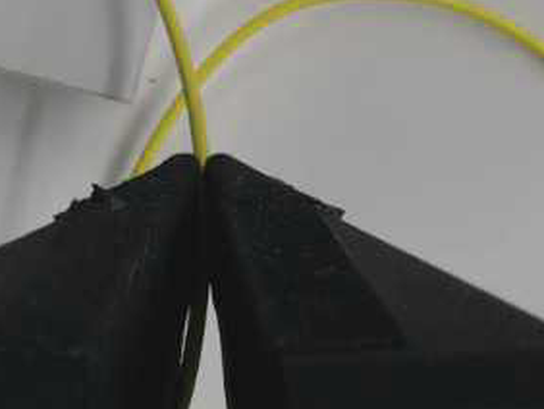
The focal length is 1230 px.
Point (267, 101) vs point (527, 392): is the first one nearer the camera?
No

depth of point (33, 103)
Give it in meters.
0.205

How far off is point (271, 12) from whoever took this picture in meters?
0.204

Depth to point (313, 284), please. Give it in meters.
0.100

